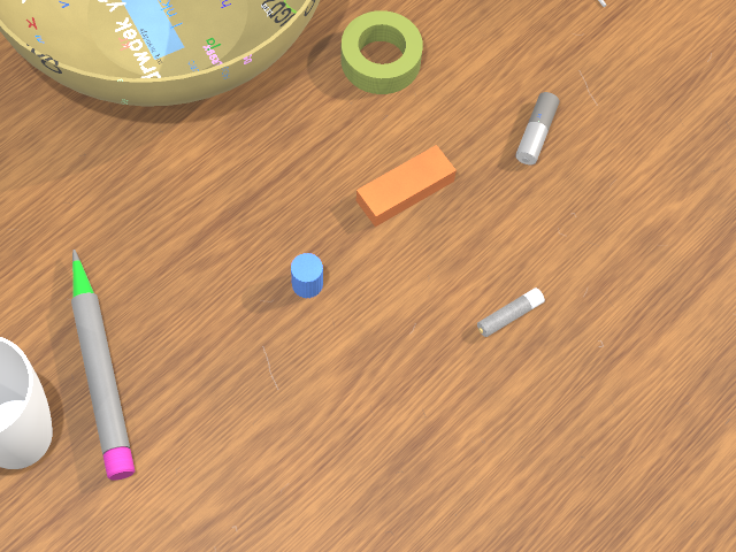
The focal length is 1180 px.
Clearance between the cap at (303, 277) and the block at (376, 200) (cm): 4.9 cm
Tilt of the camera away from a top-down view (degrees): 24°
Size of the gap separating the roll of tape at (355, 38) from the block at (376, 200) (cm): 5.5 cm
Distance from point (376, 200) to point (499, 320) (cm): 10.8 cm
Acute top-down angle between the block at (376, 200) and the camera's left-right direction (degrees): 33°
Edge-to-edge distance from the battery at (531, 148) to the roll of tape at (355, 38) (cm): 8.2 cm
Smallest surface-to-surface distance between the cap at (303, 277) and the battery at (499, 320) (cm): 9.8 cm
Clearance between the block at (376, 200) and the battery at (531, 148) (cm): 4.3 cm
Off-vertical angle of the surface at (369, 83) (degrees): 0°
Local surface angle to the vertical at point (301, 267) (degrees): 90°
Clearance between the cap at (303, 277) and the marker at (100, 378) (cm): 11.6 cm
